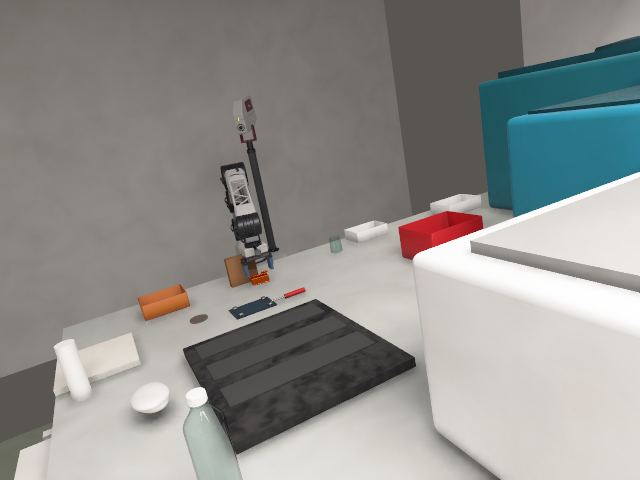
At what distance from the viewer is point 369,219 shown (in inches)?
198.33

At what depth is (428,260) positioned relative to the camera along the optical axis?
741 mm

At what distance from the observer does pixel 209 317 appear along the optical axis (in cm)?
162.4

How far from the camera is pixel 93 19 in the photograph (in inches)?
140.82

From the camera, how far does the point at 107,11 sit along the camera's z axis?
11.848ft

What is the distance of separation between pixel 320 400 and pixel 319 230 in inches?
150.22

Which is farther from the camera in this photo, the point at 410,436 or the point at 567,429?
the point at 410,436

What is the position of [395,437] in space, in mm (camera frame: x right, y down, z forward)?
(144, 377, 874)

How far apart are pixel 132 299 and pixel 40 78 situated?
1.893 m

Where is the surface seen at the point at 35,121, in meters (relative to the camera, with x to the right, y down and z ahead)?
(-2.175, -0.906, 3.505)

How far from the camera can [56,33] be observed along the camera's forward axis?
3.481m

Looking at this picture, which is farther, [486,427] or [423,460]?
[423,460]

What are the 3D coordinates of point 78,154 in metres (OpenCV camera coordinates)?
(-1.933, -0.684, 3.670)

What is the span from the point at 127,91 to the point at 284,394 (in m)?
3.487

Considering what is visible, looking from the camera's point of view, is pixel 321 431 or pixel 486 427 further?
pixel 321 431

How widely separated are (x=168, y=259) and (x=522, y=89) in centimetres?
320.1

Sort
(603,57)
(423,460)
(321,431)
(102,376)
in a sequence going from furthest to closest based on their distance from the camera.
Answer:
1. (603,57)
2. (102,376)
3. (321,431)
4. (423,460)

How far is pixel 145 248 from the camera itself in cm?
401.2

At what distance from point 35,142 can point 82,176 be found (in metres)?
0.400

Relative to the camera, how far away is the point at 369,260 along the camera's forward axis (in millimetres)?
1904

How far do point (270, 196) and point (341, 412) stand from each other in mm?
3620

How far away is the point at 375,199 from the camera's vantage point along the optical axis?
5034mm

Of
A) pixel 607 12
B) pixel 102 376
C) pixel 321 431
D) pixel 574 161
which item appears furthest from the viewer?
pixel 607 12
